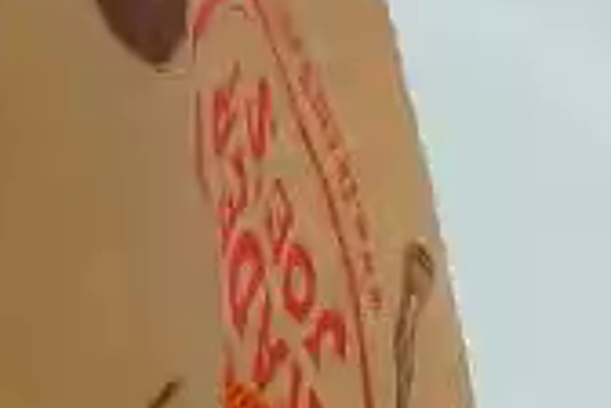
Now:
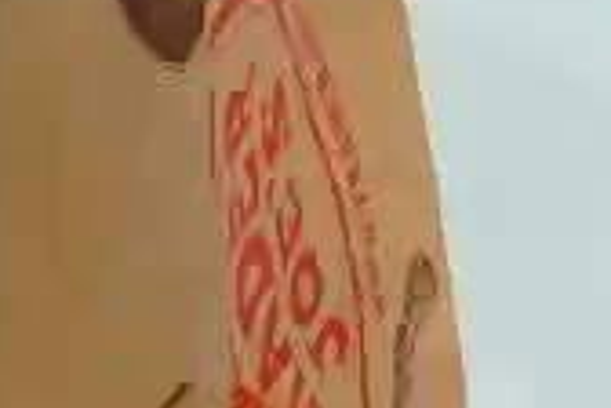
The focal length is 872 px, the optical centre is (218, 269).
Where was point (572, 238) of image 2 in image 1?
[547, 295]
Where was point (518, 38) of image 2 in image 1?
[480, 85]
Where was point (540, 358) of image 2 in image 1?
out of view
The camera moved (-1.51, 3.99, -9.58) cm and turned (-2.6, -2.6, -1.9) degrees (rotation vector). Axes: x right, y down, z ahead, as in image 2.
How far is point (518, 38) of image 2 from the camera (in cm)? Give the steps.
Same point in image 1: (480, 85)
Lens distortion: small
Without the rotation = (480, 85) rotated by (2.6, 2.6, 1.9) degrees = (534, 50)
Shift in x = 534 - 518 = 16 px
Pixels from centre = 534 - 218 = 316 px
Depth = (focal length * move right - pixels from centre * move ahead) / shift = (872 * (-1.51) - 316 * (-9.58)) / 16 = (-1316.72 - (-3027.28)) / 16 = 1710.56 / 16 = 106.9 cm
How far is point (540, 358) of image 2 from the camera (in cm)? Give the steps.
Same point in image 1: out of view, so can't triangulate
Estimated depth ~ 122.5 cm
